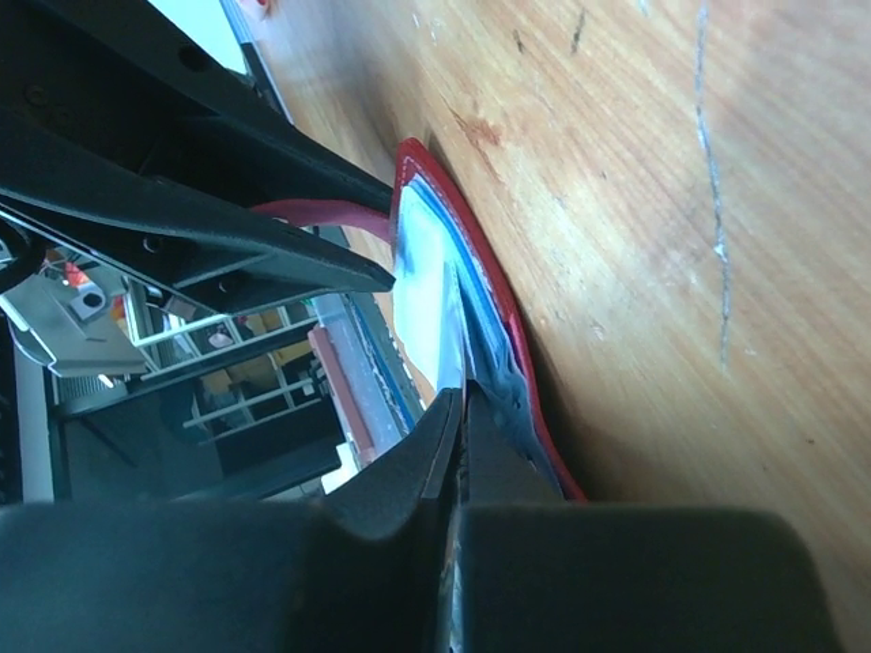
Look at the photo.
Along the tool's pointing axis, how far past the tip is the red cover at (417, 162)?
About 5.0cm
Which way to the red cover at (417, 162) from the tool tip, left or right?
Left
